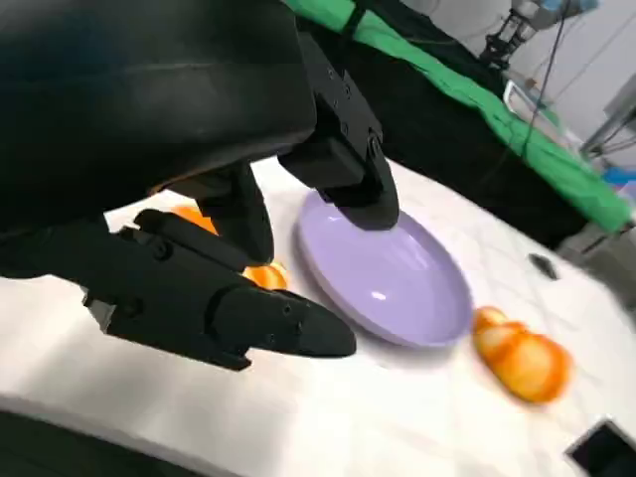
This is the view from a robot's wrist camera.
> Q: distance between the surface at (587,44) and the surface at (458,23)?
59.4 cm.
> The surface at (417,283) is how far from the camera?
41.2 cm.
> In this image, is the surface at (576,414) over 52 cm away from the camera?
No.
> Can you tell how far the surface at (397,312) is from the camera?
36.1 cm.
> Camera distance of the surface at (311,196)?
38.7 cm.
